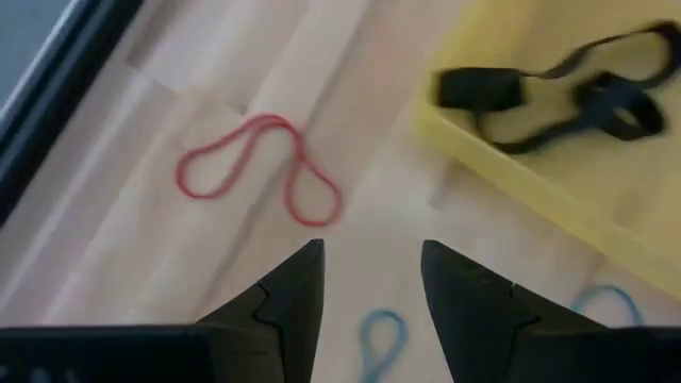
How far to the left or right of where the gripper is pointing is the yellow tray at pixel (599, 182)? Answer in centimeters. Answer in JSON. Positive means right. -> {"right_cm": 15.8}
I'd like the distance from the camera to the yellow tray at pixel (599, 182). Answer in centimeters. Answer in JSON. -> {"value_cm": 22.4}
